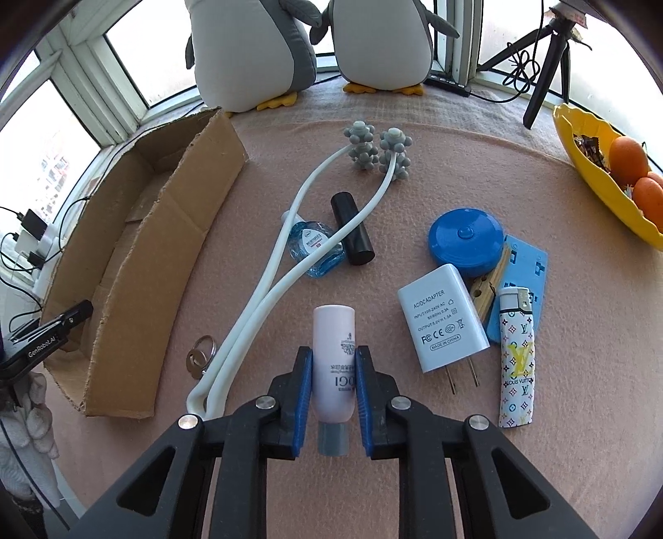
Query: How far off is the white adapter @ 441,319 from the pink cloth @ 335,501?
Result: 0.118 meters.
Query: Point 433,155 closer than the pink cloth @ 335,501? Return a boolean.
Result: False
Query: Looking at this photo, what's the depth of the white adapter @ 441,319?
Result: 0.115 meters.
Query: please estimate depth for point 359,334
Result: 0.145 meters.
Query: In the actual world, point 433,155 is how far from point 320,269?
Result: 0.149 meters.
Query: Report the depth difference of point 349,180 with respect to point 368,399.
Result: 0.112 meters.
